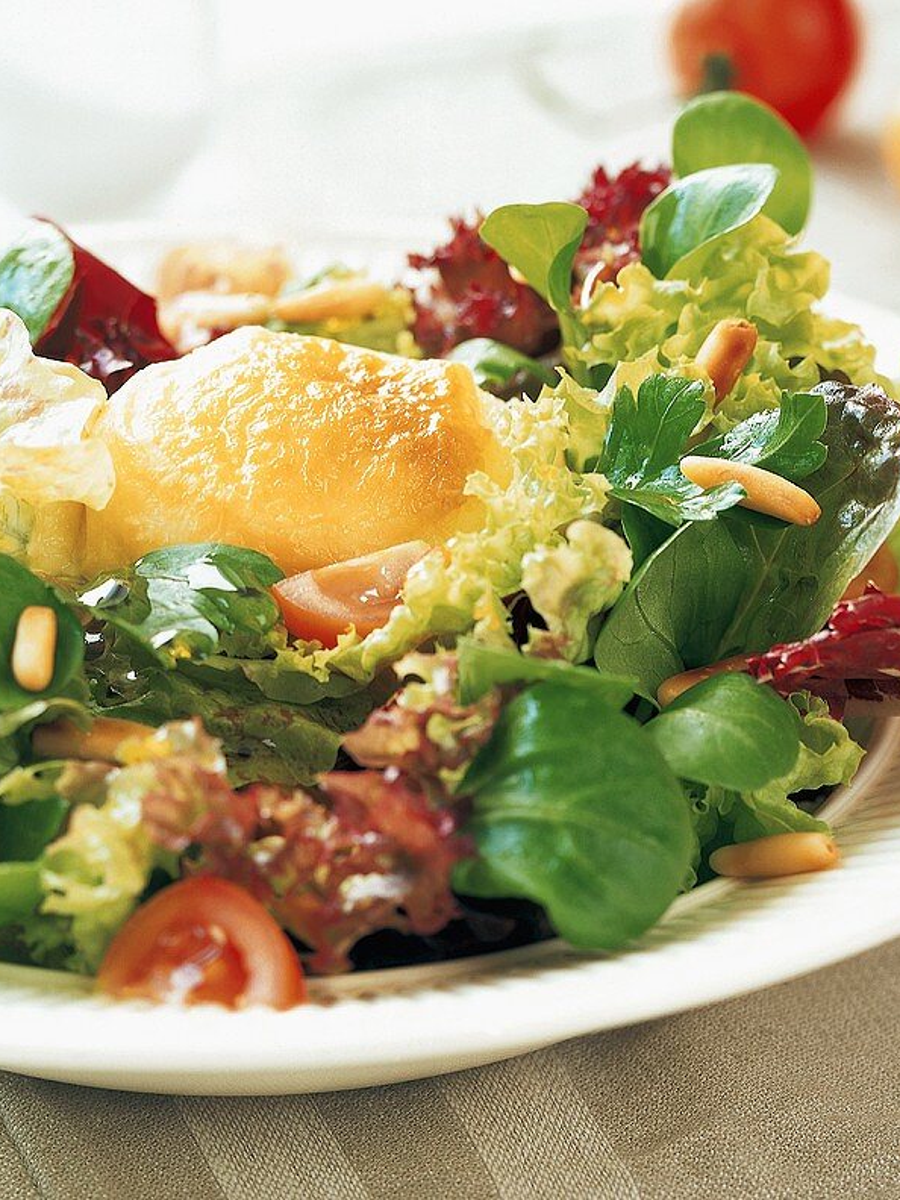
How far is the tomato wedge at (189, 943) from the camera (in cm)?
41.5
